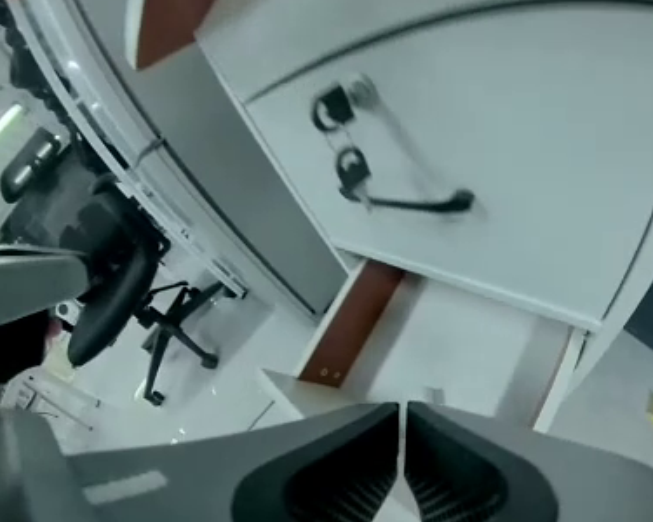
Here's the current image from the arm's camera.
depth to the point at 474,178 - 13.6 centimeters
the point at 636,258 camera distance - 7.9 centimeters
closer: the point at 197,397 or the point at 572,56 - The point at 572,56
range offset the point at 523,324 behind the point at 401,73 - 16.1 centimeters
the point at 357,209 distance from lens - 25.3 centimeters
